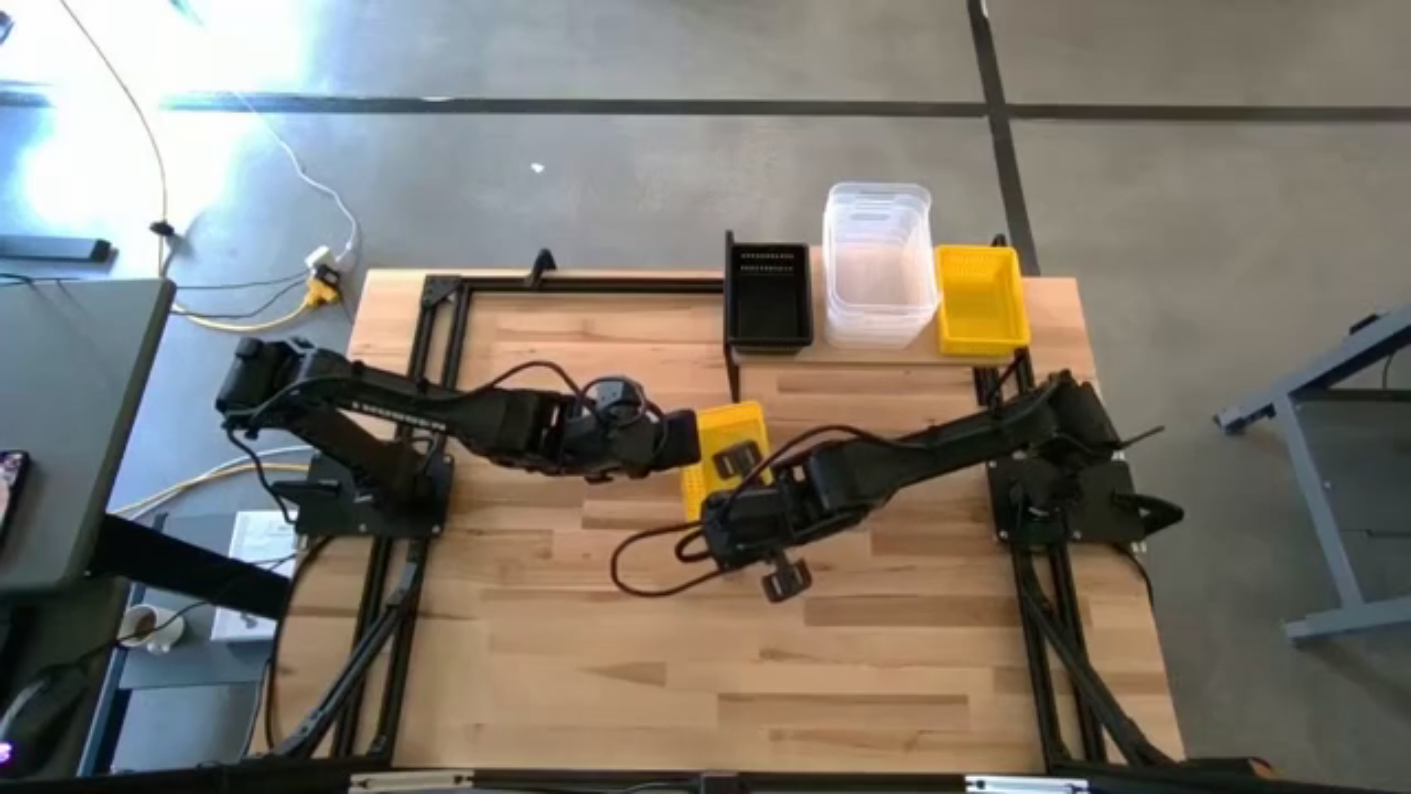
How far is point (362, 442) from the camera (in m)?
0.843
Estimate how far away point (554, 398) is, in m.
0.732
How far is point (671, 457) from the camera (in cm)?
78.1
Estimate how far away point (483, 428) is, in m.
0.694
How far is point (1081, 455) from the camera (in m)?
0.651
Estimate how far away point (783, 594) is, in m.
0.776
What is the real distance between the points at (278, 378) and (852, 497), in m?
0.565
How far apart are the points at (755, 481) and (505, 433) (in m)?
0.283
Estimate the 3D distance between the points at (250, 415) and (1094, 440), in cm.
79.9
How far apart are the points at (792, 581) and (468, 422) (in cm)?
38.8
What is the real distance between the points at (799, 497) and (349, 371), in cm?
44.4
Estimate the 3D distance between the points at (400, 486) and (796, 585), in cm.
51.8
